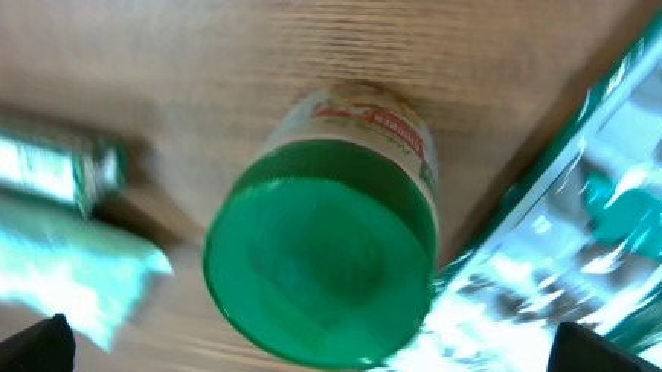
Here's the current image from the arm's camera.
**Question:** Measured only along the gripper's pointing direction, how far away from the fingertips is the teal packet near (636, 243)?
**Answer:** 8 centimetres

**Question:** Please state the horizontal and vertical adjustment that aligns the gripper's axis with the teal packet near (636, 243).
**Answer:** 12 centimetres right, 3 centimetres down

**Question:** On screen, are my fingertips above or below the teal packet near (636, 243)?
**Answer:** below

